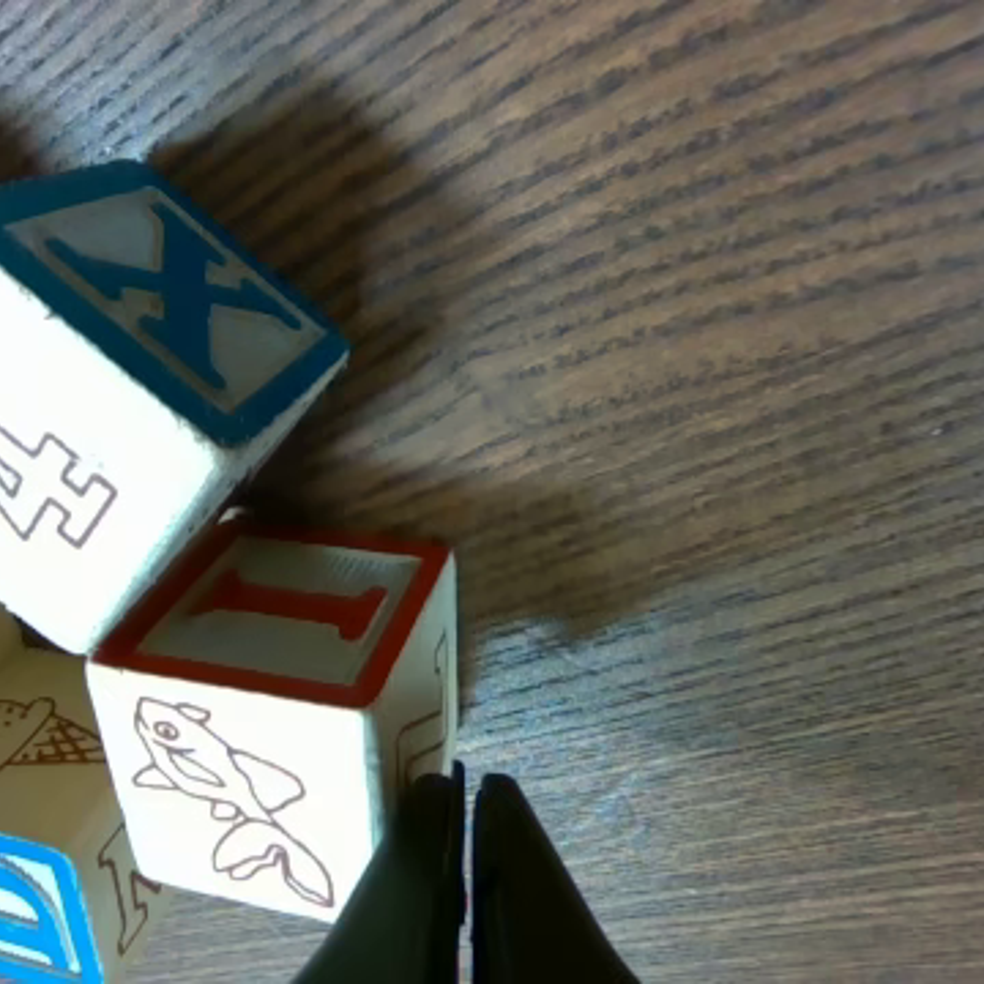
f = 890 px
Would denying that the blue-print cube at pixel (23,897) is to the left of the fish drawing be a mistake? Yes
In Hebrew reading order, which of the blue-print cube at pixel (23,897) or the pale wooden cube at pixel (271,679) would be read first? The pale wooden cube
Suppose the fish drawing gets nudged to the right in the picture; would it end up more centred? Yes
